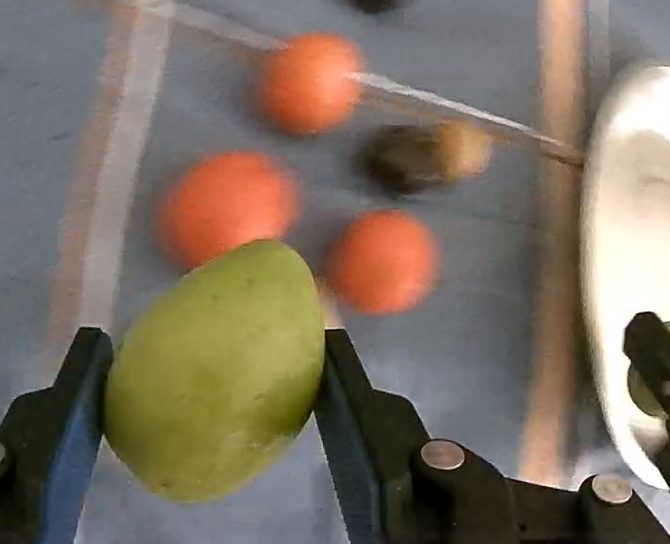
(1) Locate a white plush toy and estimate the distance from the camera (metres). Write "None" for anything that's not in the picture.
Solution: None
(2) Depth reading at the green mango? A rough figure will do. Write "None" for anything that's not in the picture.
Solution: ~0.09 metres
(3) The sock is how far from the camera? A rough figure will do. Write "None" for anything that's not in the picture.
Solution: None
